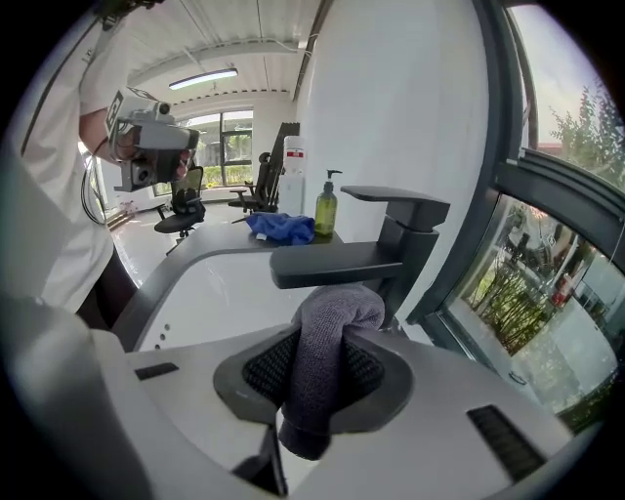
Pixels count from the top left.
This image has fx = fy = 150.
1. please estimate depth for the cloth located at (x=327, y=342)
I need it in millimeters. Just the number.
78
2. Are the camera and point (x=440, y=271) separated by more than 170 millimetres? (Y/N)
Y
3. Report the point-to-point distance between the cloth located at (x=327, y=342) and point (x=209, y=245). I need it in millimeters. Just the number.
408
